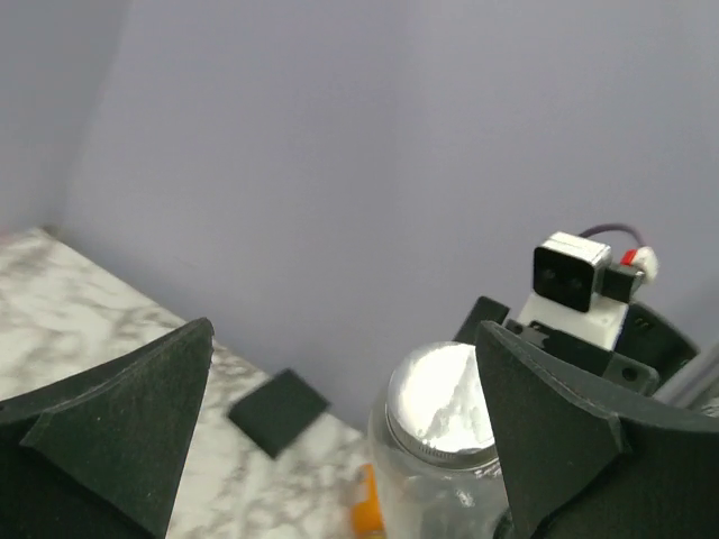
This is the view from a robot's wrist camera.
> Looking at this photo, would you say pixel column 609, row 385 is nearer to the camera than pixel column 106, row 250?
yes
